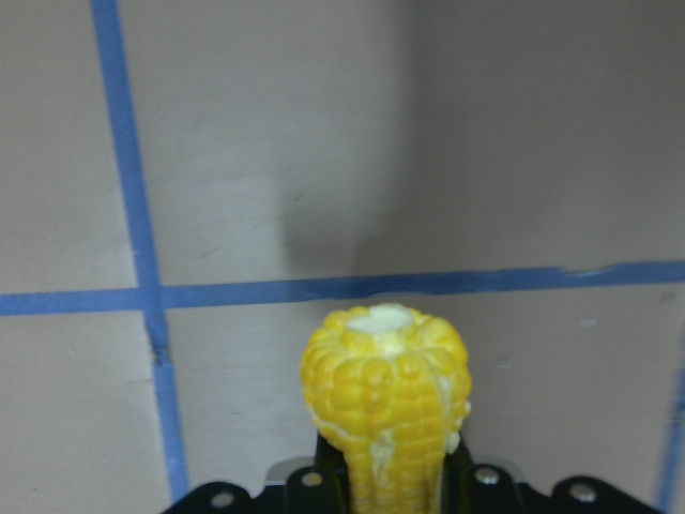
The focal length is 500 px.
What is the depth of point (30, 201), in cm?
20.2
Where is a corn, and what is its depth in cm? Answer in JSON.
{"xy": [383, 374], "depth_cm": 11.7}
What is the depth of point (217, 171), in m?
0.20
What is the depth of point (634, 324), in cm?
22.0
